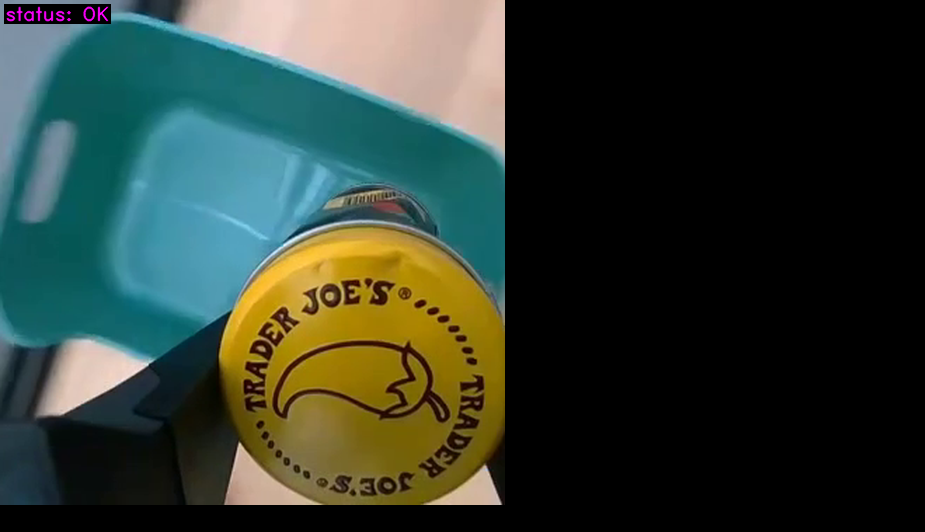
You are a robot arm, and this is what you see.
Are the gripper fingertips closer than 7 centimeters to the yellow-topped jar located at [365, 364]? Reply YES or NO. YES
